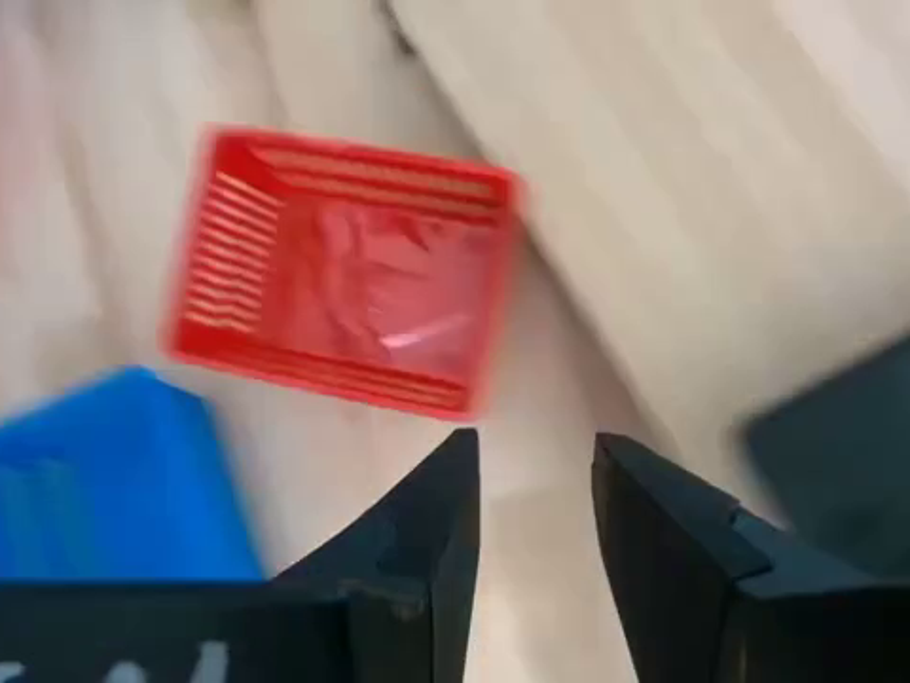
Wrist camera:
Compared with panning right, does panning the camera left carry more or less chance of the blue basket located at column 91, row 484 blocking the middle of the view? More
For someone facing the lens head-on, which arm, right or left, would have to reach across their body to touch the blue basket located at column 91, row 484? Left
